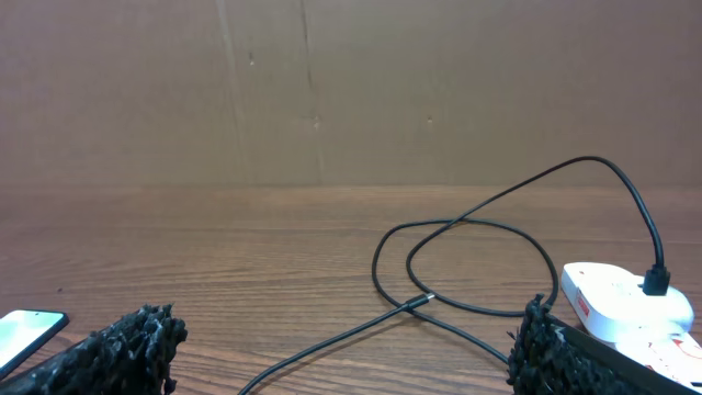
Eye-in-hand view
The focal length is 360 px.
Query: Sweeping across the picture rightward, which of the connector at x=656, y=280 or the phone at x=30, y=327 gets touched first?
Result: the phone
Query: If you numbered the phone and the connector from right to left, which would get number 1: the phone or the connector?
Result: the connector
